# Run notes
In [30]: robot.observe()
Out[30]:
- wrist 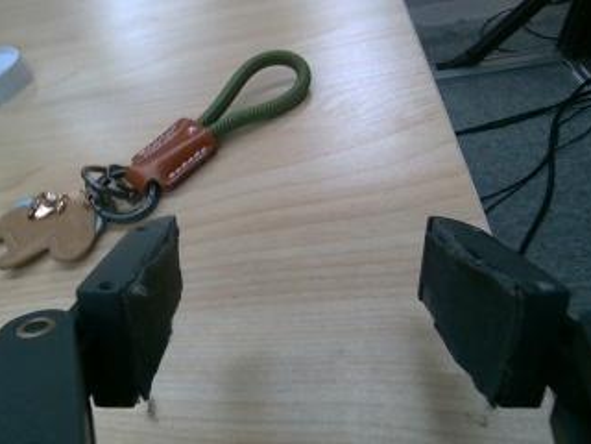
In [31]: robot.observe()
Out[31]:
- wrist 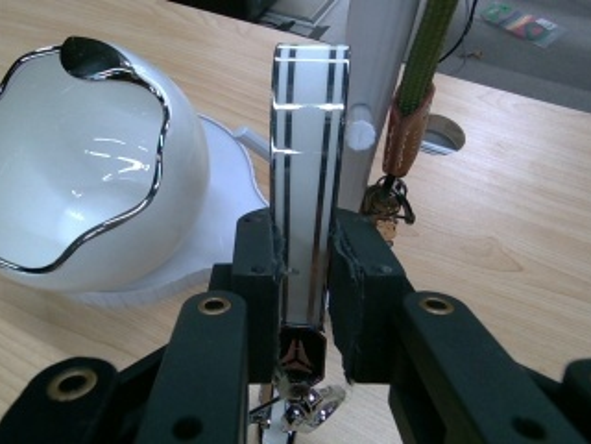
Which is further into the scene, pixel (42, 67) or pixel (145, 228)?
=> Pixel (42, 67).
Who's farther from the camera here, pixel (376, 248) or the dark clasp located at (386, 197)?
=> The dark clasp located at (386, 197).
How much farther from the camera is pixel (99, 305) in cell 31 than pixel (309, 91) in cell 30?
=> 1.5in.
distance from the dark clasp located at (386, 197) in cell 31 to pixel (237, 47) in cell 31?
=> 11.4in.
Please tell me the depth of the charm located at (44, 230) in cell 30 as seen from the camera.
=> 6.3in.
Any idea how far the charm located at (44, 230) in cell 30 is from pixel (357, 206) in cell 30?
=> 5.0in.
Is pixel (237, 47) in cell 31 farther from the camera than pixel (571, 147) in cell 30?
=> No.
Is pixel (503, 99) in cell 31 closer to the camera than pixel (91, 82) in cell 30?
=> No.
